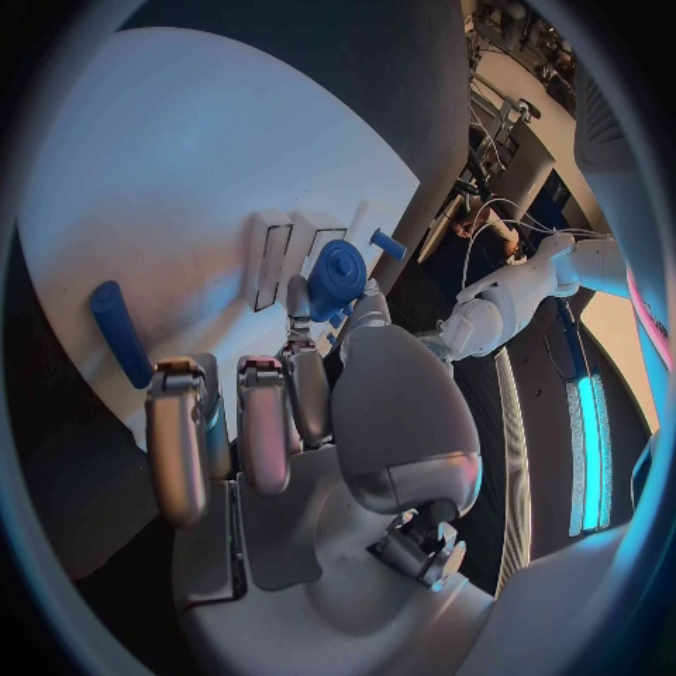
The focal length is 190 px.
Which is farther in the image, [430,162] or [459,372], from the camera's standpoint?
[459,372]

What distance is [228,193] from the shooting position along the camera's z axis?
0.07 meters

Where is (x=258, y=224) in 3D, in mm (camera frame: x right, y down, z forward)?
(-40, -49, 91)

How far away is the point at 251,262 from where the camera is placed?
0.10 meters

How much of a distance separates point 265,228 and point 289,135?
1.62 inches

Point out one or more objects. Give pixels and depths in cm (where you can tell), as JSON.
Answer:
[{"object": "blue peg", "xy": [117, 334]}, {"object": "slotted block", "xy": [275, 259], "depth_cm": 10.9}]

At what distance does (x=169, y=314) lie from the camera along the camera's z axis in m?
0.08

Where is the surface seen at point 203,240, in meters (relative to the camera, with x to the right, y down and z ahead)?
(-0.062, -0.038, 0.074)

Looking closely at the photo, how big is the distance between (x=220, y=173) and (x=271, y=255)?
0.05 m

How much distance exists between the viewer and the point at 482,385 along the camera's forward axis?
1831mm

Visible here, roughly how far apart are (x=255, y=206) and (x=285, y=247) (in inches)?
1.07

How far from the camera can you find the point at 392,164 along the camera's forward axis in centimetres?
15.7

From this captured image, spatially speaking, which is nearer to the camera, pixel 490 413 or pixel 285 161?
pixel 285 161

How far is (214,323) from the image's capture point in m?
0.11

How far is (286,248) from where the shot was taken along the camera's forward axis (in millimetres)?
110

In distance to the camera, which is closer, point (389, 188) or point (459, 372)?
point (389, 188)

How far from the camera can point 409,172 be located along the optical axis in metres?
0.20
